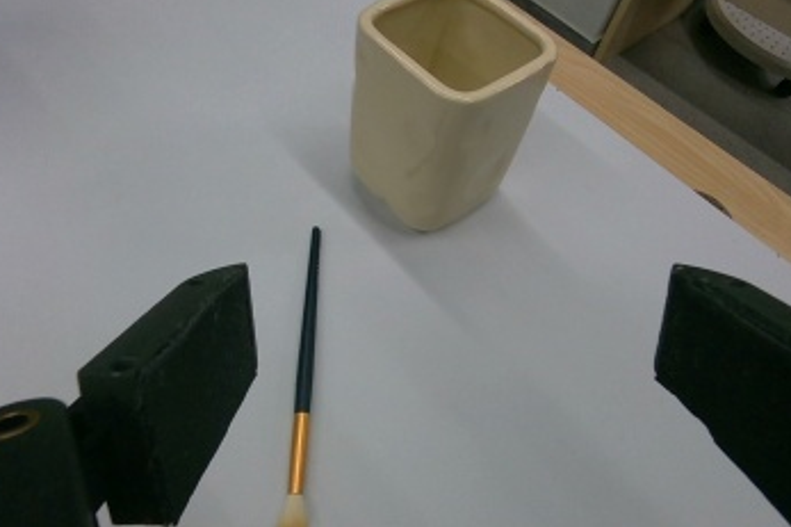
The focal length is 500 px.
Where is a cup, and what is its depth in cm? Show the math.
Location: (454, 58)
Opposite edges: (357, 68), (520, 140)
Apparent span = √((520 − 357)² + (140 − 68)²) = 178 px
Physical span ≈ 9.5 cm
Depth = focal length × physical span ÷ apparent span = 500 × 9.5 ÷ 178 = 26.7 cm
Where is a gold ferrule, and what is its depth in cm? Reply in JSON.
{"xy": [299, 427], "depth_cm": 23.1}
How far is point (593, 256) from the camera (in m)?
0.315
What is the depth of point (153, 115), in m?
0.325
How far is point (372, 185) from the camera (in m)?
0.304
